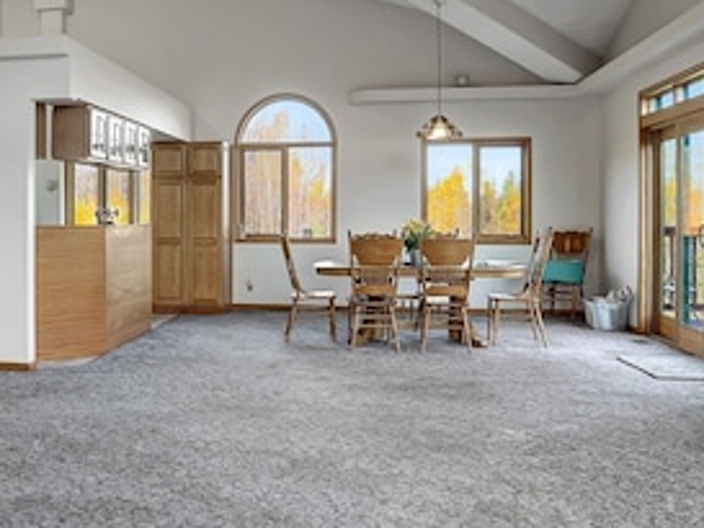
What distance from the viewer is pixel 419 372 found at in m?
6.40

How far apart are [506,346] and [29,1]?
7763mm

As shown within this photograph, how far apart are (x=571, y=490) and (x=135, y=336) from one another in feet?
16.5

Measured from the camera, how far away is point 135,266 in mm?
7696

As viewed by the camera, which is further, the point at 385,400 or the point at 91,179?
the point at 91,179

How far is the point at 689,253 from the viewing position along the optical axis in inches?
310

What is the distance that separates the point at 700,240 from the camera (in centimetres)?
760

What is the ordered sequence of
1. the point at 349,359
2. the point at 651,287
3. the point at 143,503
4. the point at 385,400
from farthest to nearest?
1. the point at 651,287
2. the point at 349,359
3. the point at 385,400
4. the point at 143,503

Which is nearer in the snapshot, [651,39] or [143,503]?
[143,503]

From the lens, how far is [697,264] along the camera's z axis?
25.3 feet

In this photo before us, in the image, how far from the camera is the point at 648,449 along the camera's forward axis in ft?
14.7

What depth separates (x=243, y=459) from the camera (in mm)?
3940

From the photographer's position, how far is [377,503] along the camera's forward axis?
3.44 m

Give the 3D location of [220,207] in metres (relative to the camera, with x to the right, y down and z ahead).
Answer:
(-1.70, -0.73, 10.13)

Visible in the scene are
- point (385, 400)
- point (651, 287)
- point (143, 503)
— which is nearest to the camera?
point (143, 503)

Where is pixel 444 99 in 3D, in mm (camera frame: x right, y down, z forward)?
(1058, -2018, 10049)

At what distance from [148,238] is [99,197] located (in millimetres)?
763

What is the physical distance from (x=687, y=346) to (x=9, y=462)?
6120 millimetres

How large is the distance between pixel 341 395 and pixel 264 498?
6.89 feet

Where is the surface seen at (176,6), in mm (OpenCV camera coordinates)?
(-2271, -3335, 10007)

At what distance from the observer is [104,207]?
25.2 feet

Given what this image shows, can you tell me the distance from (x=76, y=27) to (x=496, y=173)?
5.71 meters

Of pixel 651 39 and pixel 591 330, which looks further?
pixel 591 330
